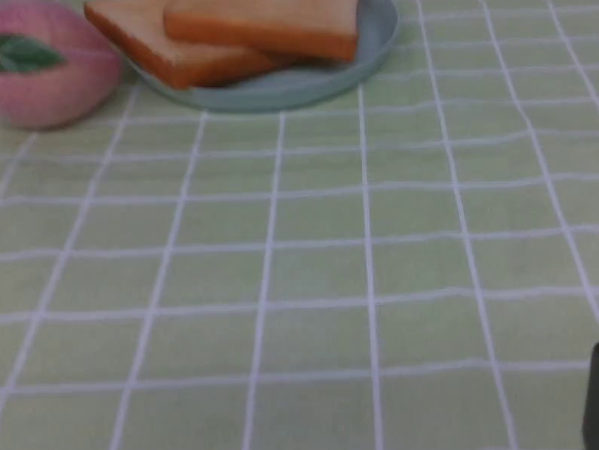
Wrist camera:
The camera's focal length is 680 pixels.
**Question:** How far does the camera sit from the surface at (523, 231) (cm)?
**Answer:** 32.1 cm

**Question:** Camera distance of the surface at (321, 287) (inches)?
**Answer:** 12.2 in

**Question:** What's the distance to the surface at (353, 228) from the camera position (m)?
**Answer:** 0.336 m

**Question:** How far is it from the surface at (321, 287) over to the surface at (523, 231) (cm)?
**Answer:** 10.1 cm

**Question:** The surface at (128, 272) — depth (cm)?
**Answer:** 32.9 cm

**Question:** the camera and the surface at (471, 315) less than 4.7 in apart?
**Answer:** No

